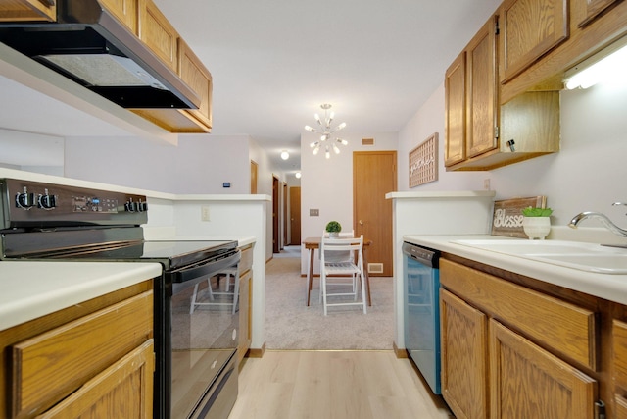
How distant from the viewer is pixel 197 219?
7.51 ft

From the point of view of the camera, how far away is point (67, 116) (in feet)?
10.1

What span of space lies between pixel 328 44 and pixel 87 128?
3.98 meters

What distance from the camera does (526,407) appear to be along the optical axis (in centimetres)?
92

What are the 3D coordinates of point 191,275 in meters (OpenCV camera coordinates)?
(-0.40, 0.21, 1.03)

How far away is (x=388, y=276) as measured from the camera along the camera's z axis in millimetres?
5023

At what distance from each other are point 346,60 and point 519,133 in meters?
1.62

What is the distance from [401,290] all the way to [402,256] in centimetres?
25

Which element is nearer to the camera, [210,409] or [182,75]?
[210,409]

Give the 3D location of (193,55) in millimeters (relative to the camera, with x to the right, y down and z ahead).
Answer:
(-847, -1086, 2221)

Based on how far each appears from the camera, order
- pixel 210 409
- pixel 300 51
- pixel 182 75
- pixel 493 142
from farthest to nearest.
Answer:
pixel 300 51
pixel 182 75
pixel 493 142
pixel 210 409

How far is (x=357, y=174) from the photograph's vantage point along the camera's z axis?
201 inches

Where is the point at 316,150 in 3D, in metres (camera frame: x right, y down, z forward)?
(0.05, -0.81, 4.31)

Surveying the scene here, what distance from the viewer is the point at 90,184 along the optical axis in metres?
1.38

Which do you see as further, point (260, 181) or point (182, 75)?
point (260, 181)

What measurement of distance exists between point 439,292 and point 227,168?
14.1 ft

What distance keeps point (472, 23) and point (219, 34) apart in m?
1.80

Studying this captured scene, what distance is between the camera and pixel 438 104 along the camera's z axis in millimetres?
3365

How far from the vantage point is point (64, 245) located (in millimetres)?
1159

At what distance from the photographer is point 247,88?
3.33 m

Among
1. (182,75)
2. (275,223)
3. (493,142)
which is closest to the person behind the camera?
(493,142)

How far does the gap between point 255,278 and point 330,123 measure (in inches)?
109

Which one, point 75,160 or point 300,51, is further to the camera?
point 75,160
